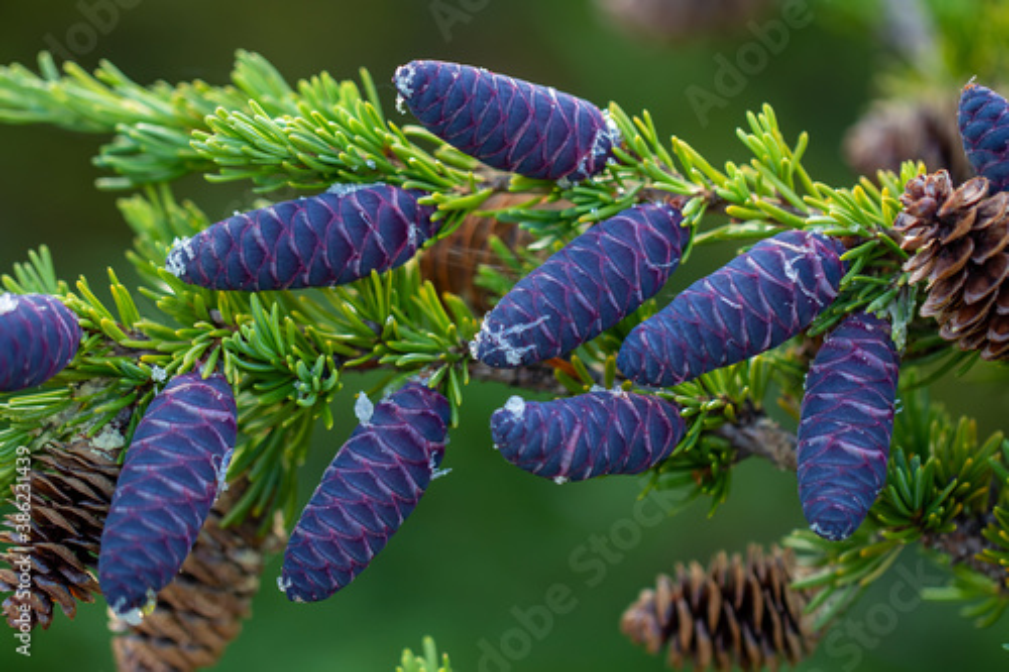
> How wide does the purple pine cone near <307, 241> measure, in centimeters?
roughly 1.5 cm
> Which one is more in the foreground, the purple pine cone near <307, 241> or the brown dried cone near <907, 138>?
the purple pine cone
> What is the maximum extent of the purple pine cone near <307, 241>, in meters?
roughly 0.047 m
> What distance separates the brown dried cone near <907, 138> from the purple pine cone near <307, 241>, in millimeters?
roughly 184 mm
